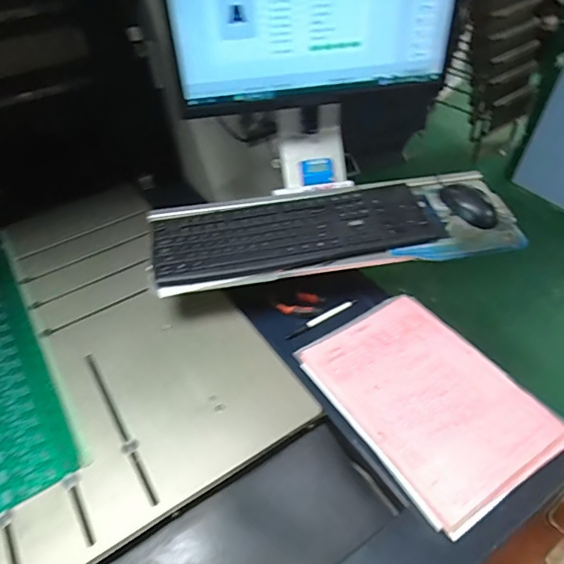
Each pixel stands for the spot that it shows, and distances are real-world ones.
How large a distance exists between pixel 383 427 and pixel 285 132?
0.544m

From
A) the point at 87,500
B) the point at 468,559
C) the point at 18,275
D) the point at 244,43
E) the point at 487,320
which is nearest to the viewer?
the point at 468,559

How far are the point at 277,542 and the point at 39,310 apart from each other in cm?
54.8

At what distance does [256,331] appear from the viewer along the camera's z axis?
76.2 cm

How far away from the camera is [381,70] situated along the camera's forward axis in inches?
30.08

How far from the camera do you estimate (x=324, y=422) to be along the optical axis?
64.9 centimetres

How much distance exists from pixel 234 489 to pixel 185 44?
616 millimetres

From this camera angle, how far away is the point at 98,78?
3.862ft

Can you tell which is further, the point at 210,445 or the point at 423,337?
the point at 423,337

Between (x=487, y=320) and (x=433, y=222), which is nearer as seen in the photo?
(x=433, y=222)

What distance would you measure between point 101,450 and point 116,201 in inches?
24.01

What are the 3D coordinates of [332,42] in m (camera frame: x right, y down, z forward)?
(0.076, -0.363, 0.721)

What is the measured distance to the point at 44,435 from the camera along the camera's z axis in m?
0.649

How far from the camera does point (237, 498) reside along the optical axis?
593mm

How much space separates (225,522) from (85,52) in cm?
109.6

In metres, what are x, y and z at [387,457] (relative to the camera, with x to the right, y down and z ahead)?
(0.133, 0.222, 0.599)

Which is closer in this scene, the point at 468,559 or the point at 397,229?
the point at 468,559

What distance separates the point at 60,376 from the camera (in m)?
0.719

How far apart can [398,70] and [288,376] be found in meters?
0.521

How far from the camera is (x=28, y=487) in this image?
0.593 meters

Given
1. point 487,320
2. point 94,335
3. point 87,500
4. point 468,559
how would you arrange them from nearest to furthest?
point 468,559
point 87,500
point 94,335
point 487,320

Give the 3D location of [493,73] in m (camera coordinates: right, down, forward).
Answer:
(1.078, -1.059, 2.416)

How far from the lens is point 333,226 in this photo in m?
0.763
